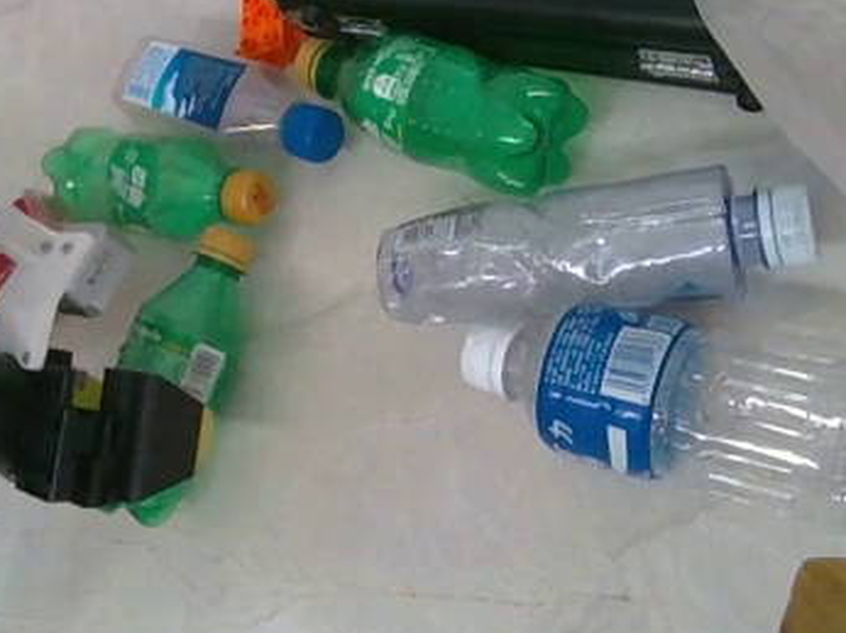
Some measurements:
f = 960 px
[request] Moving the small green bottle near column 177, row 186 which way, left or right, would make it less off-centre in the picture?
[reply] right
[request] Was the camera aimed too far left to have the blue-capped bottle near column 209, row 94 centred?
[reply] no
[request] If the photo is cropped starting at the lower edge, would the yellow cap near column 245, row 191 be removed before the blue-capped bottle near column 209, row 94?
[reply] yes
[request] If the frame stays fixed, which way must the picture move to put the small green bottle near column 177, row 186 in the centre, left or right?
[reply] right
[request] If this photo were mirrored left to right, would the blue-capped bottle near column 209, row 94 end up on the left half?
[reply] no
